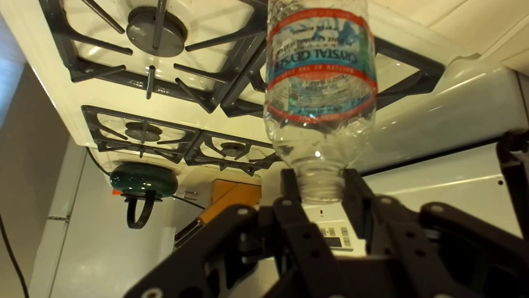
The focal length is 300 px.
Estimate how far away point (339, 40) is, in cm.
15.6
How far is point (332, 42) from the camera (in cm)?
15.6
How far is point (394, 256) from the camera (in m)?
0.093
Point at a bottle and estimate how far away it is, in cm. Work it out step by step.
Position in the image: (320, 108)
Edges: (265, 102), (375, 102)
Size in pixels = 375 − 265 = 110 px
Physical size ≈ 5.8 cm
Depth = focal length × physical size / size in pixels = 300 × 5.8 / 110 = 15.8 cm
